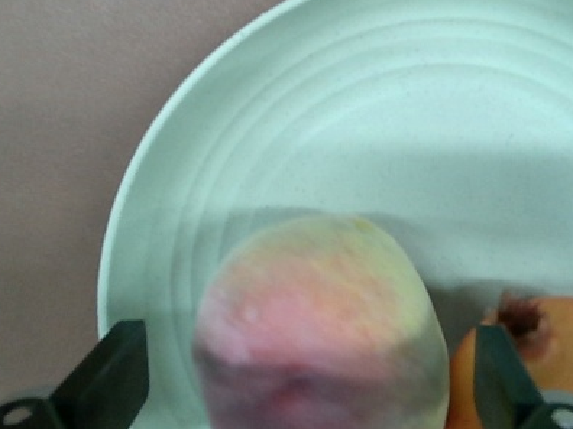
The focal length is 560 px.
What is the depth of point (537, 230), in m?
0.199
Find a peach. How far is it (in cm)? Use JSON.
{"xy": [321, 354], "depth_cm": 13.6}
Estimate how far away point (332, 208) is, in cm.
19.7
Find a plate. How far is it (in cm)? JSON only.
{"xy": [524, 123], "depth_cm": 19.5}
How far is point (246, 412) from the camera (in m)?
0.137
